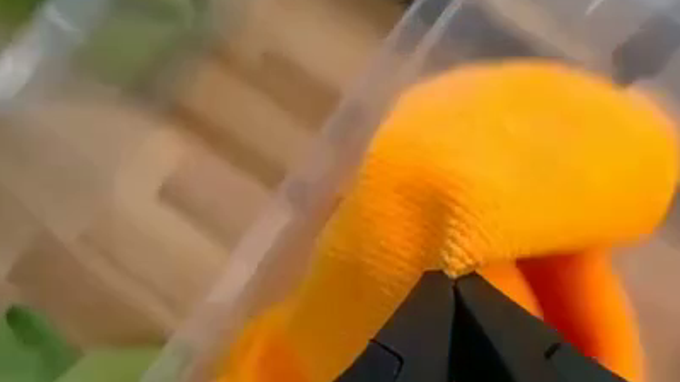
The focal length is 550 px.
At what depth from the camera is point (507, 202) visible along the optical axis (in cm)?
11.6

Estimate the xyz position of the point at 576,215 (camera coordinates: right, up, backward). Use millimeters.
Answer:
(55, -6, -123)

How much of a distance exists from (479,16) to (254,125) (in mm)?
179

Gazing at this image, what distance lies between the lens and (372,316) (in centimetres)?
12.1

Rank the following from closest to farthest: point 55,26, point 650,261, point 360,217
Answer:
1. point 360,217
2. point 55,26
3. point 650,261

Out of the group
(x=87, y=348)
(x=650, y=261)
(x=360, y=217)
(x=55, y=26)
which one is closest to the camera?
(x=360, y=217)

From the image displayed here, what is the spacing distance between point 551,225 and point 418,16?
99 mm

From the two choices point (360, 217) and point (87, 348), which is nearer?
point (360, 217)

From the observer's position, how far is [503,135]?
127 millimetres

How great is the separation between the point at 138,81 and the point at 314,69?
107 millimetres

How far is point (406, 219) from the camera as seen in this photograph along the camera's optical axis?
0.387 ft

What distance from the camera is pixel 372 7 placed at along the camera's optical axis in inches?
13.36

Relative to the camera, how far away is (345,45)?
0.340m

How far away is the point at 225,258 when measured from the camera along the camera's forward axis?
34.1 cm

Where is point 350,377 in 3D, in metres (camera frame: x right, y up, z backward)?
(0.001, -0.022, -0.064)

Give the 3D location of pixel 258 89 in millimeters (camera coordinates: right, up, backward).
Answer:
(-48, 61, -344)

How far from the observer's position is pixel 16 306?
35.1 cm

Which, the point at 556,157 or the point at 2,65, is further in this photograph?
the point at 2,65

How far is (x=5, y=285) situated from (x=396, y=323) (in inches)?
13.59

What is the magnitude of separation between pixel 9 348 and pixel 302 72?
23.2cm

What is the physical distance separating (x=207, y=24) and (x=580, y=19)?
230 mm

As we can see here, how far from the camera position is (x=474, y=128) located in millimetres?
128

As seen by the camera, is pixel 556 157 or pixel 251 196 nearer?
pixel 556 157
